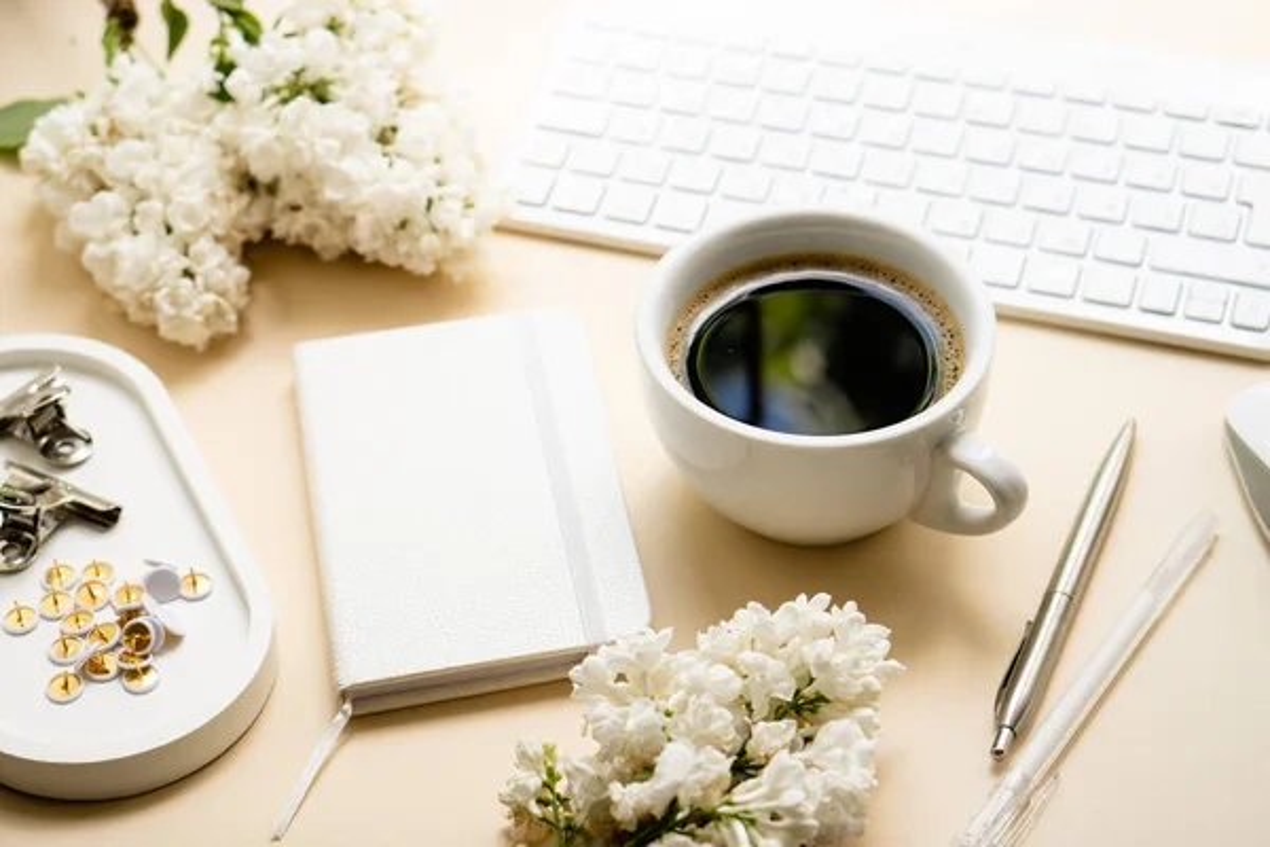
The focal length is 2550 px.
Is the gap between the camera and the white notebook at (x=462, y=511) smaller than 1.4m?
yes
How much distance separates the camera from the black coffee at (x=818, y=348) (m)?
0.781m.
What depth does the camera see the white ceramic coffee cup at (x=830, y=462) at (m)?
I'd say 0.723m.
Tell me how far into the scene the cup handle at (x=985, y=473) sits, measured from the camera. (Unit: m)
Approximately 0.729m.
